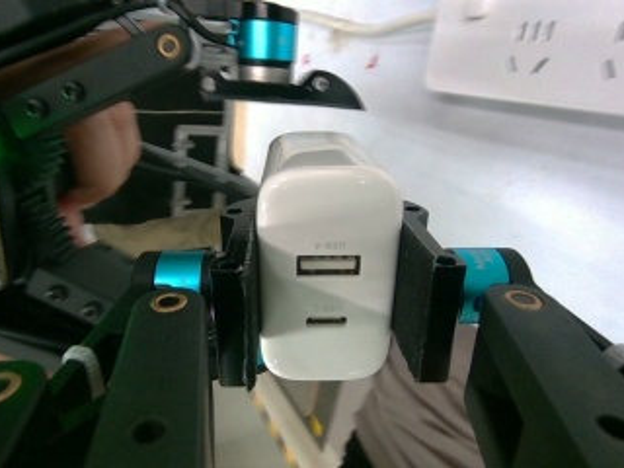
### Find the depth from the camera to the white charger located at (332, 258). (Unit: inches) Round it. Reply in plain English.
The distance between the lens and the white charger located at (332, 258) is 4 in.

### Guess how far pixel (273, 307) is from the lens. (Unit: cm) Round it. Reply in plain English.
Measured from the camera, pixel (273, 307) is 10 cm away.

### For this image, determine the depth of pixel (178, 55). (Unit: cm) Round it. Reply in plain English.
The distance from the camera to pixel (178, 55) is 11 cm.

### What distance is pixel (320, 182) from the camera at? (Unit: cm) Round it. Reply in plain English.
From where the picture was taken, pixel (320, 182) is about 9 cm away.

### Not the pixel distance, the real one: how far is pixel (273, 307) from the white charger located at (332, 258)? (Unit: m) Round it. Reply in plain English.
The distance separating pixel (273, 307) and the white charger located at (332, 258) is roughly 0.02 m.

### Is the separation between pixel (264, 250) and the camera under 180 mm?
yes

